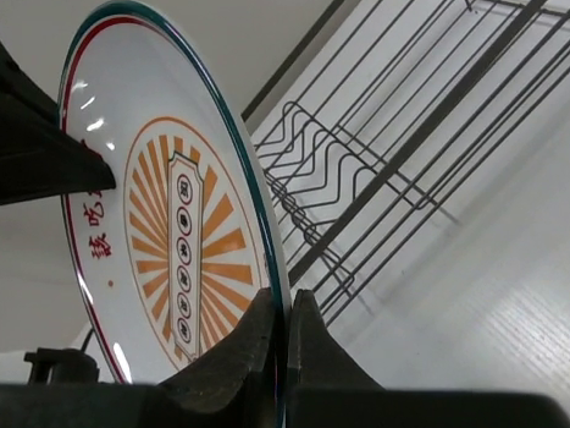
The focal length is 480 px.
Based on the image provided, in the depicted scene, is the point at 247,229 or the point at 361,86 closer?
the point at 247,229

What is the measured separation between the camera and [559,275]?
0.319 meters

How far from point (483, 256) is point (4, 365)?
48.4 centimetres

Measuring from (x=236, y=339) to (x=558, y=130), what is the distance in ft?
1.217

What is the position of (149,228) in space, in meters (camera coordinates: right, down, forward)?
(-0.063, 0.007, 0.227)

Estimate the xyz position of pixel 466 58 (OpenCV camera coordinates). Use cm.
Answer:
(18.8, -16.0, 49.1)

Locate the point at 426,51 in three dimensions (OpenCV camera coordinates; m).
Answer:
(0.161, -0.183, 0.543)

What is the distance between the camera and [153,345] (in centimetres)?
23.9

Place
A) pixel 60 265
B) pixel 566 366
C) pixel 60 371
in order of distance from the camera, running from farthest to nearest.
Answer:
pixel 60 265, pixel 60 371, pixel 566 366

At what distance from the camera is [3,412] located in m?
0.032

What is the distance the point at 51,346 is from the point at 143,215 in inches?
29.14

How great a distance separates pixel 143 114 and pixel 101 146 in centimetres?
5.0

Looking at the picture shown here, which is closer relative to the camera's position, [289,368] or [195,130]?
[289,368]

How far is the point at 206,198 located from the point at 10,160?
0.435ft

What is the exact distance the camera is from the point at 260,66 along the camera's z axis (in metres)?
0.733

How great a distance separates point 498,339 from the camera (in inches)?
12.89

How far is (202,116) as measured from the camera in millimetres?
170

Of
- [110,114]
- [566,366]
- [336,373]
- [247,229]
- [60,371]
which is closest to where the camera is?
[336,373]

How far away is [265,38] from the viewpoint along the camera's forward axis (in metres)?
0.715

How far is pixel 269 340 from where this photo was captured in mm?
99

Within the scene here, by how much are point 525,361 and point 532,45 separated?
0.293 meters

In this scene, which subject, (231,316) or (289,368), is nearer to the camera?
(289,368)

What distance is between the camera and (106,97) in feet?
0.706
